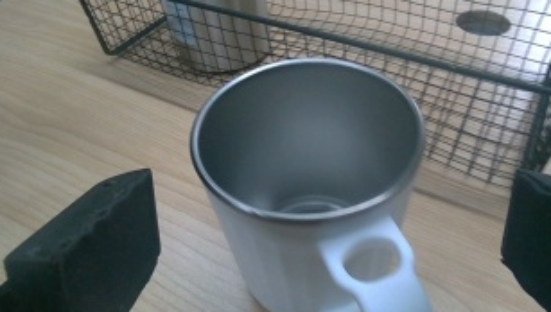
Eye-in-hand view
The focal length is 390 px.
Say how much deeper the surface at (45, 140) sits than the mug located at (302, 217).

19.9 centimetres.

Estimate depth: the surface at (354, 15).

40.2 centimetres.

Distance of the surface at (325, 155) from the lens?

21.3 centimetres.

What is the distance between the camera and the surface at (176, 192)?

26.3 centimetres.

